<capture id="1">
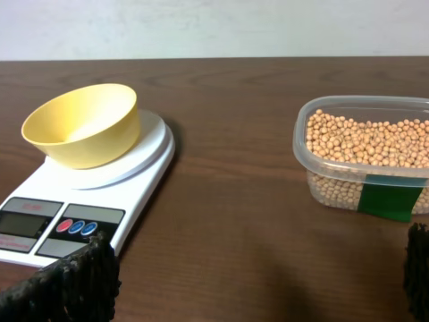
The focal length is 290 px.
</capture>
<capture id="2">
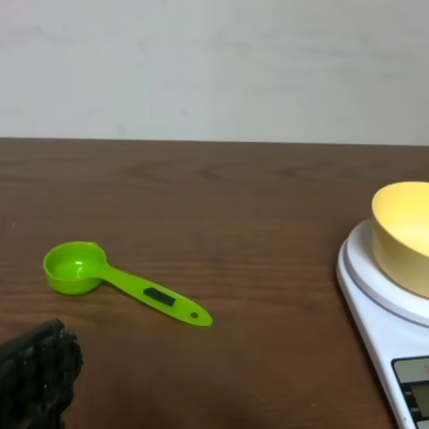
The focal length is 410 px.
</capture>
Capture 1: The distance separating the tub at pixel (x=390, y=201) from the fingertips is 8 inches.
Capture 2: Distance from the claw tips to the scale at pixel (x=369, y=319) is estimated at 9 inches.
